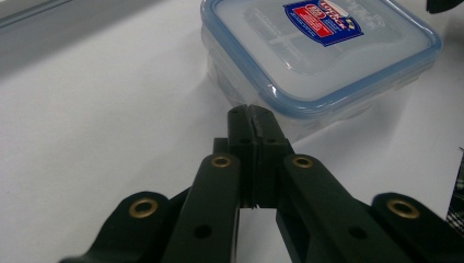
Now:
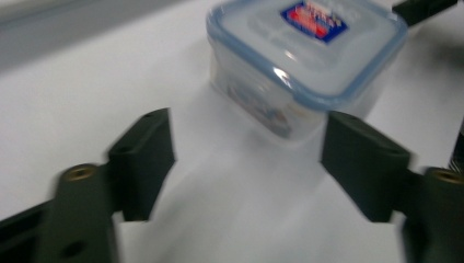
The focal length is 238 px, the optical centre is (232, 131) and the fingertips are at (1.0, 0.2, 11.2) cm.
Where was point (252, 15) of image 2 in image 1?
[252, 6]
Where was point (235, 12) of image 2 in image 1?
[235, 0]
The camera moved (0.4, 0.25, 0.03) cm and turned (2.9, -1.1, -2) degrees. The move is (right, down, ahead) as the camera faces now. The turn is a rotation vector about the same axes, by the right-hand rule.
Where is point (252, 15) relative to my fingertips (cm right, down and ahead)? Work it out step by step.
In image 1: (252, 6)
Lens distortion: small
Without the rotation = (252, 6) rotated by (-2.9, 1.1, 2) degrees = (260, 22)
Shift in x = 260 - 252 = 8 px, too small to triangulate
Depth: about 13.9 cm
Right of the camera = (x - centre x) * depth / focal length = (252 - 232) * 13.9 / 238 = 1.2 cm
Down from the camera = (y - centre y) * depth / focal length = (15 - 131) * 13.9 / 238 = -6.8 cm
From the fingertips = (right, down, depth) - fingertips = (1.2, -6.8, 13.9) - (1.0, 0.2, 11.2) = (0.2, -7.0, 2.7) cm
If I closed now, would that point be between the fingertips? no
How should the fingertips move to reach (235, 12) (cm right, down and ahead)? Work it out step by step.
In image 1: (235, 0)
Lens distortion: small
Without the rotation = (235, 0) rotated by (-2.9, 1.1, 2) degrees = (244, 15)
Shift in x = 244 - 235 = 9 px, too small to triangulate
Depth: about 13.8 cm
Right of the camera = (x - centre x) * depth / focal length = (235 - 232) * 13.8 / 238 = 0.2 cm
Down from the camera = (y - centre y) * depth / focal length = (12 - 131) * 13.8 / 238 = -6.9 cm
From the fingertips = (right, down, depth) - fingertips = (0.2, -6.9, 13.8) - (1.0, 0.2, 11.2) = (-0.8, -7.1, 2.6) cm
If I closed now, would that point be between the fingertips? no
